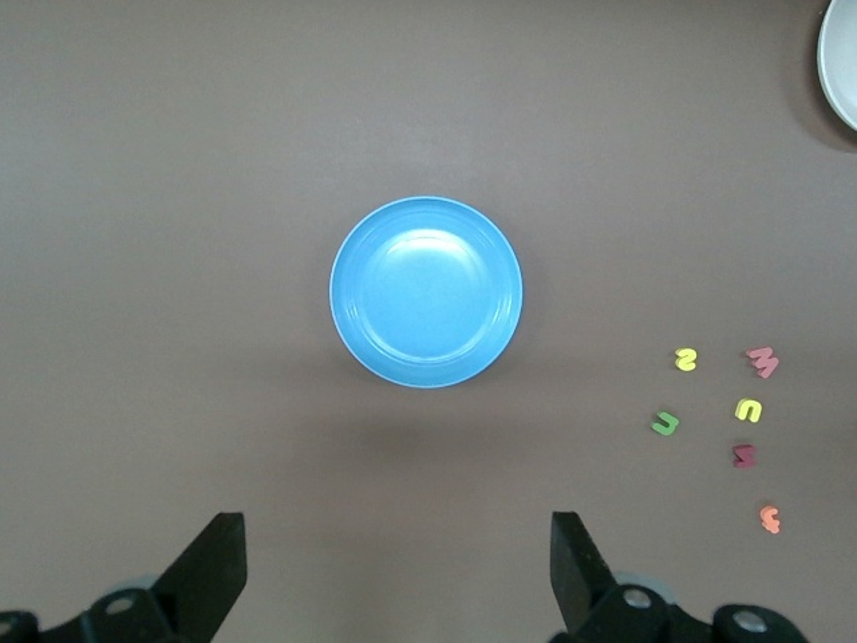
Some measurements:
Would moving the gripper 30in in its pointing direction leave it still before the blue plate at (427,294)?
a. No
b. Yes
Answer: a
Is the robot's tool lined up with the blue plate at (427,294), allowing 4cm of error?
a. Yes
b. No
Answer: b
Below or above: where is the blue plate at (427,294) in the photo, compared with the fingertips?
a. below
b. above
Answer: b
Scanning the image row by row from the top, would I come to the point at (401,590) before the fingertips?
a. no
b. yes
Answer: a
